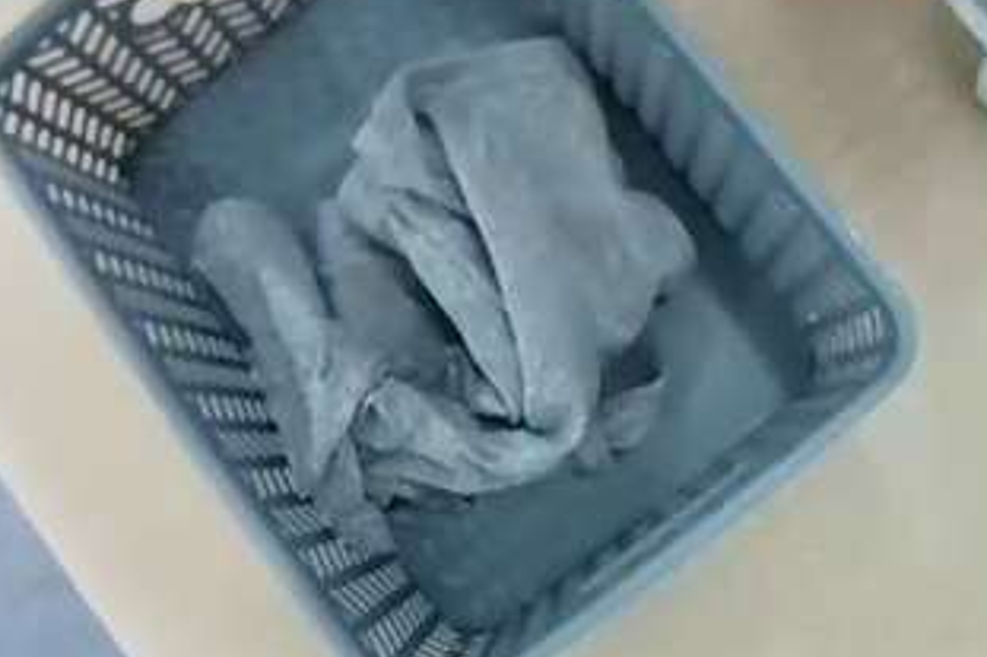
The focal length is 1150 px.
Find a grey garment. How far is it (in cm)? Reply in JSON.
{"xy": [452, 353], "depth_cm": 45.0}
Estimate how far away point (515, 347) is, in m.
0.410
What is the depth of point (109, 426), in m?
0.516
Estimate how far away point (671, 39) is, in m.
0.371
